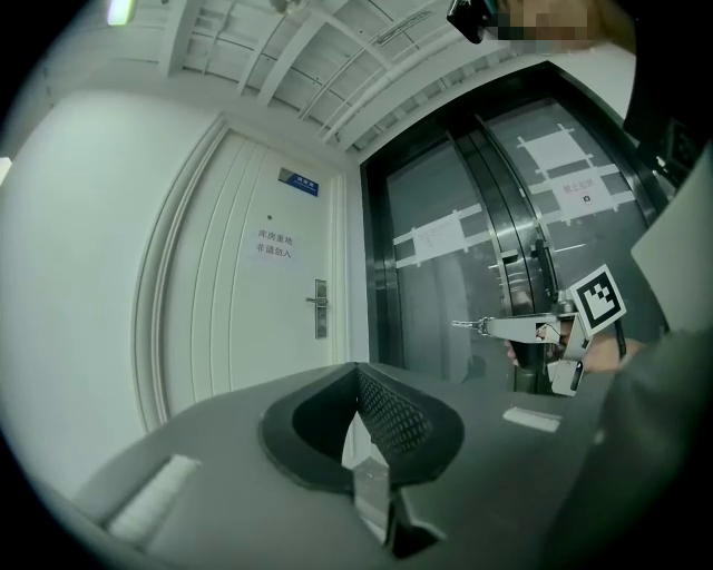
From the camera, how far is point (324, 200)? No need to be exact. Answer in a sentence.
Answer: It's roughly 1132 millimeters from the lens.
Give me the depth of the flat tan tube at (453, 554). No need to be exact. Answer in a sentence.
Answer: This photo doesn't show any flat tan tube.
